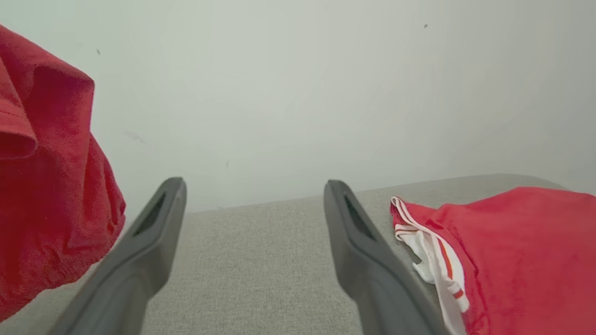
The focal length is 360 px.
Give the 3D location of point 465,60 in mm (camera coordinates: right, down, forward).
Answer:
(291, -188, 638)

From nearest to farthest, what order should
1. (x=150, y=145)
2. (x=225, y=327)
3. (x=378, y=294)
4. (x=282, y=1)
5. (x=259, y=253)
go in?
(x=378, y=294) → (x=225, y=327) → (x=259, y=253) → (x=282, y=1) → (x=150, y=145)

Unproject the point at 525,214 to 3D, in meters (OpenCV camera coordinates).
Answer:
(0.204, 0.042, 0.345)

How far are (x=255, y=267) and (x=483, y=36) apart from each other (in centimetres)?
55.5

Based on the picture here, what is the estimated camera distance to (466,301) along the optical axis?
25.6 cm

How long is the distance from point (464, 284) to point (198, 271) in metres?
0.232

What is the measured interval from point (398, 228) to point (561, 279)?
0.132 m

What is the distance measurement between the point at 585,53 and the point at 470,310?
634 mm

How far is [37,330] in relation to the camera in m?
0.295

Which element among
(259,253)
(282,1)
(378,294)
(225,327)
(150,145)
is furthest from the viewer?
(150,145)

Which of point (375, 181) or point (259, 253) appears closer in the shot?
point (259, 253)

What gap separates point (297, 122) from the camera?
655mm

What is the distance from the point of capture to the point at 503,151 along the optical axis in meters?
0.713

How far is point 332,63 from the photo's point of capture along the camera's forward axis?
619mm

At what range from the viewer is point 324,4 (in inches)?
22.87

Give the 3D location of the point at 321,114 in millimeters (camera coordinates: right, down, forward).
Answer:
(43, -98, 653)

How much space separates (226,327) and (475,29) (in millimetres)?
610

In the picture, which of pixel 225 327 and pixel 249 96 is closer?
pixel 225 327

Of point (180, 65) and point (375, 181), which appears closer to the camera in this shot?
point (180, 65)

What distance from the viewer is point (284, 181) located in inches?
27.54

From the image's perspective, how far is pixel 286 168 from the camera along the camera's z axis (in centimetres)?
68.8

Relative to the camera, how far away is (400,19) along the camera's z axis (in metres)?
0.602

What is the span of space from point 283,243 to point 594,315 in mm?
248
